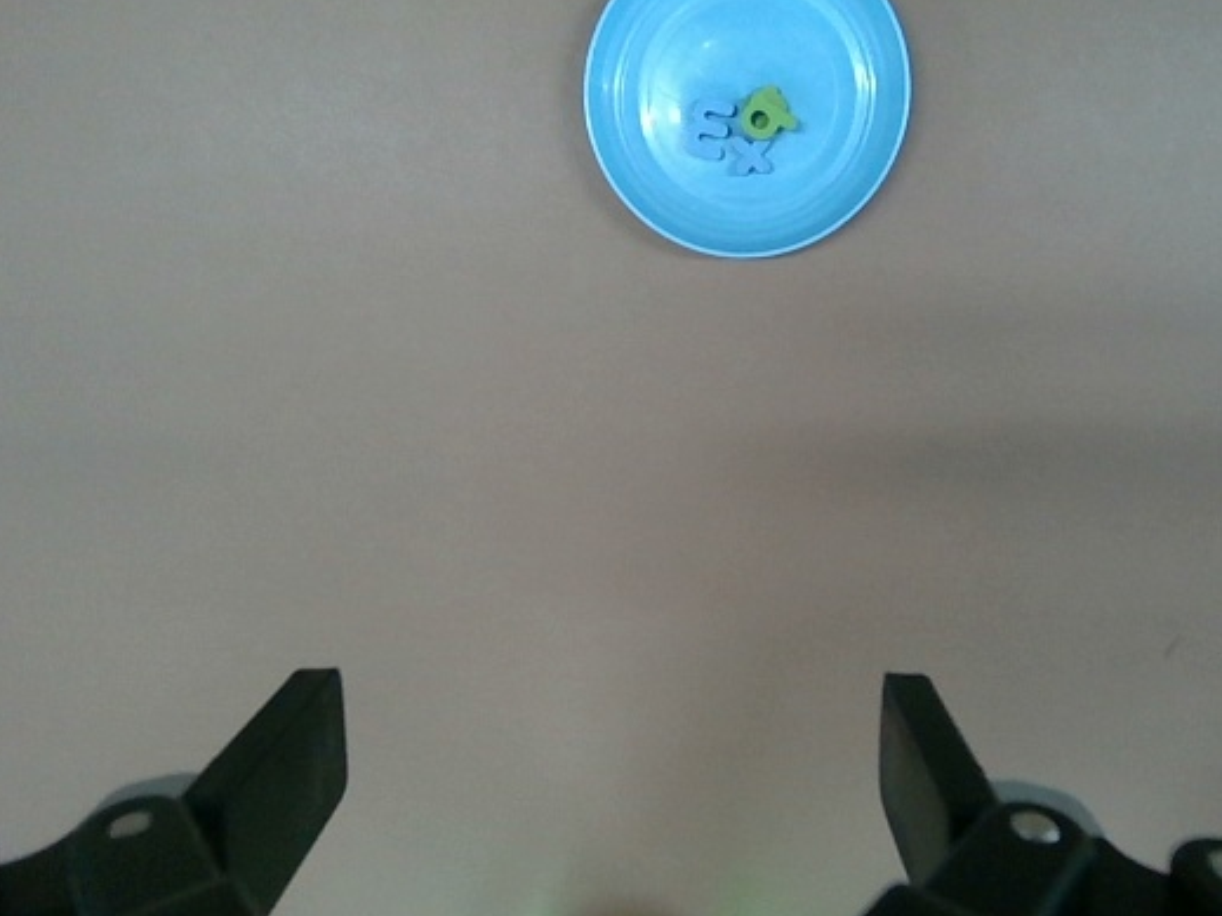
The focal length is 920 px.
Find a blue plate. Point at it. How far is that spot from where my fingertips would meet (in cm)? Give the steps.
Where the fingertips would meet: at (611, 724), depth ~ 16.4 cm
Blue plate: at (742, 10), depth ~ 56.3 cm
Forward = object depth - fingertip depth = 56.3 - 16.4 = 39.9 cm
Right of the fingertips ~ 5.6 cm
Down from the fingertips ~ -29.1 cm
Distance = sqrt(forward**2 + right**2 + down**2) = sqrt(39.9**2 + 5.6**2 + (-29.1)**2) = 49.7 cm
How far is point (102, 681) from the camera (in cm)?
67.0
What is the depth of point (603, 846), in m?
0.69
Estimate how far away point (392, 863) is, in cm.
69.4
